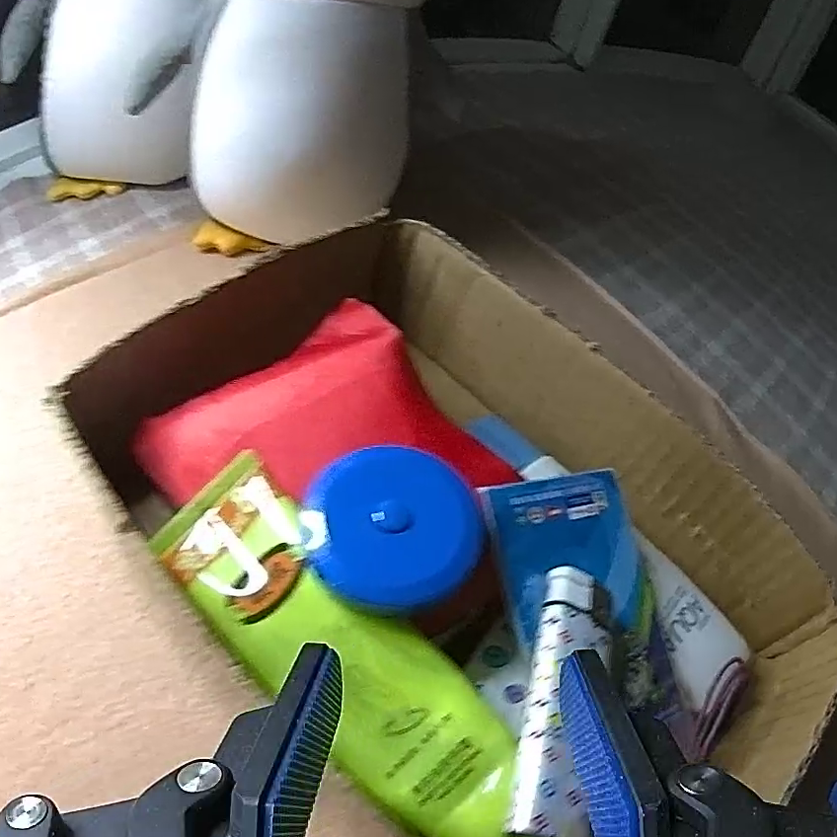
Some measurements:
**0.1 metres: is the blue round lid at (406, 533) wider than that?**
no

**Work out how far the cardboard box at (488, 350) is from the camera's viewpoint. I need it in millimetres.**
258 millimetres or so.

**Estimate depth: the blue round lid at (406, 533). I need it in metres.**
Maybe 0.161 metres.

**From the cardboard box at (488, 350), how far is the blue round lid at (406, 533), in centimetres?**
I get 12.5 centimetres.

